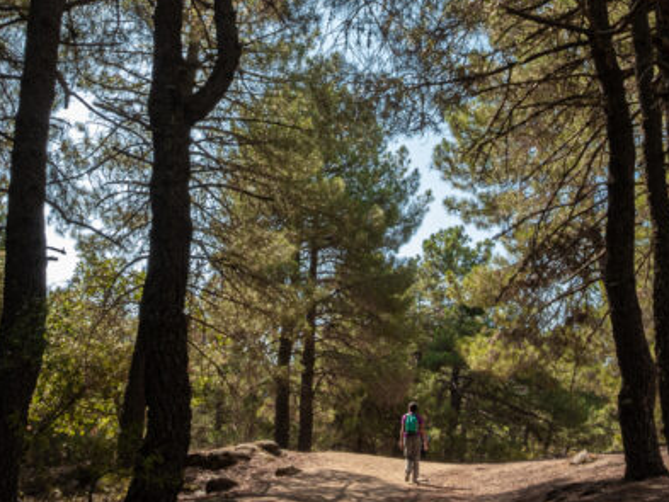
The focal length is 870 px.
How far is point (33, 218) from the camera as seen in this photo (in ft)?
26.4

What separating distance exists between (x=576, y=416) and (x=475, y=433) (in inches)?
148

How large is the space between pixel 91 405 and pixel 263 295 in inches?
269

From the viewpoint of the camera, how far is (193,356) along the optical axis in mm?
14385

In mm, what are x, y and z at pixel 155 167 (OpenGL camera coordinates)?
(-1650, 790, -7986)

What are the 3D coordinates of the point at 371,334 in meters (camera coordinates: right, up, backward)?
(0.92, -1.98, -21.75)

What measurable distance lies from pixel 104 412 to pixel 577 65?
6.24 metres

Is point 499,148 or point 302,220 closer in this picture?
point 499,148

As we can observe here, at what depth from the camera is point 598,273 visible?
475 inches

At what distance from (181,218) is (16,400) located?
2.05 meters

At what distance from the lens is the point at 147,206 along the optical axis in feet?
41.5

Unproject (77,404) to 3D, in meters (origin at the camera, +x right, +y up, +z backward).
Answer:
(-2.00, -1.17, -6.93)

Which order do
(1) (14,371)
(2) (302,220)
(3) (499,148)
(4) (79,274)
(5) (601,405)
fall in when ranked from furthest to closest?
(5) (601,405), (2) (302,220), (3) (499,148), (4) (79,274), (1) (14,371)

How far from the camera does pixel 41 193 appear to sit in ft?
27.0

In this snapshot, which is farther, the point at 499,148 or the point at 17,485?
the point at 499,148

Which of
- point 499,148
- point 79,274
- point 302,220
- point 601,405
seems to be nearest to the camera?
point 79,274

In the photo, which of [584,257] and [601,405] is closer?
[584,257]

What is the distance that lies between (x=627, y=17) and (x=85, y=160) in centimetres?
785

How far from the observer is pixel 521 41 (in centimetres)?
882

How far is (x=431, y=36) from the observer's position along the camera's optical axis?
8659mm

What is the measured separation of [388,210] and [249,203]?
10.7 m

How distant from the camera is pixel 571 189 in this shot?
1254 cm

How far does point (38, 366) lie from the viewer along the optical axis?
22.8ft
